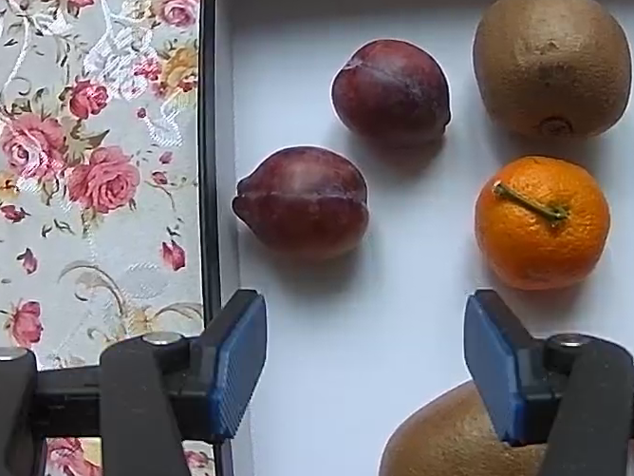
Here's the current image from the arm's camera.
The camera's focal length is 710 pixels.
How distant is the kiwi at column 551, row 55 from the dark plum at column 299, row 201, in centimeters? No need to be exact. I get 9 cm.
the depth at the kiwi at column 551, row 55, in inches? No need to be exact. Roughly 8 in.
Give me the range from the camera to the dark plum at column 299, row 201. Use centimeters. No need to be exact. Estimated at 21 cm.
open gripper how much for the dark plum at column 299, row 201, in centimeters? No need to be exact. My estimate is 4 cm.
